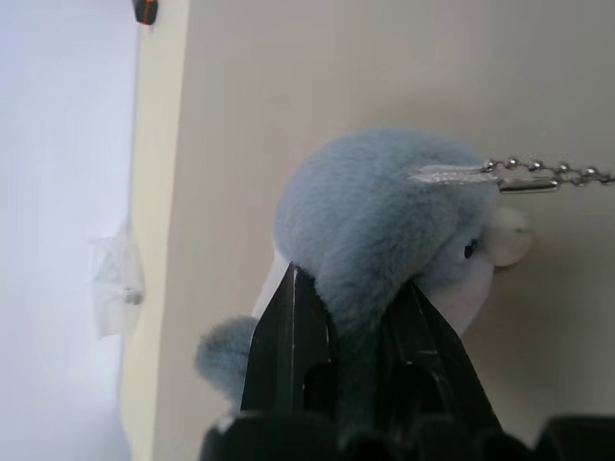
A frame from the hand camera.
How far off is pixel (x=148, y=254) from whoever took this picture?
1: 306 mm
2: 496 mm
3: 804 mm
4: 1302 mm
2
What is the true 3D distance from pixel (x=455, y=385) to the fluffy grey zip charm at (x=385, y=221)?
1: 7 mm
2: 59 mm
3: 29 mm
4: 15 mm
3
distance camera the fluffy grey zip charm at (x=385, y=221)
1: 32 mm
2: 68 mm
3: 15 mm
2
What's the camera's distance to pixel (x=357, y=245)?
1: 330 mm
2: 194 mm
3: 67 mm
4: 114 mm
3
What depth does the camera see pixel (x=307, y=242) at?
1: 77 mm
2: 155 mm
1
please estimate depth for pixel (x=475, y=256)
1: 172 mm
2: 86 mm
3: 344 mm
2
